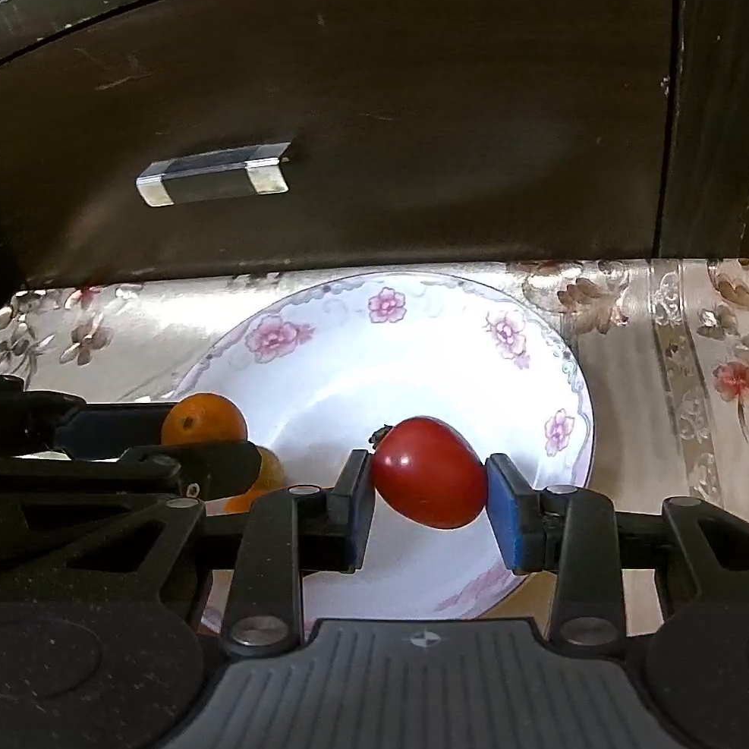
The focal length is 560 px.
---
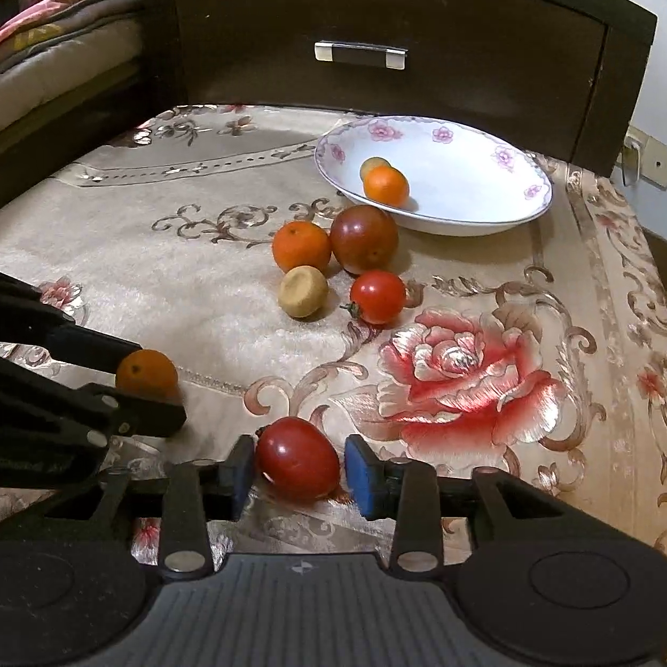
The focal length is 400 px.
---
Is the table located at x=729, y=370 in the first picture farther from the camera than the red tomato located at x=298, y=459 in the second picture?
Yes
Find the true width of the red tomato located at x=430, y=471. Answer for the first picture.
3.3 centimetres
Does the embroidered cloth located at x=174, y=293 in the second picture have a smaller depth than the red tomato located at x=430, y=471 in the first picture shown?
No
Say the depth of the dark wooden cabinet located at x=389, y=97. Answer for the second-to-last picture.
24.3 centimetres
